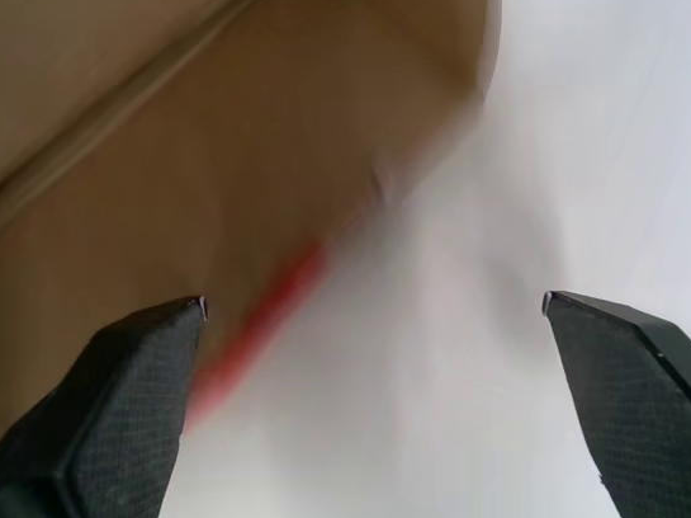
Prompt: Along the camera's depth axis, how much farther is the point at (128, 119) than the point at (123, 439)? Use cm. Leave out the unit.
Response: 7.7

Prompt: The point at (372, 347) is how far from the camera? Use cm. Leave out the unit.
Response: 11.6

Prompt: Which one is more distant from the lens: the point at (67, 419) or the point at (533, 260)?
Response: point at (533, 260)

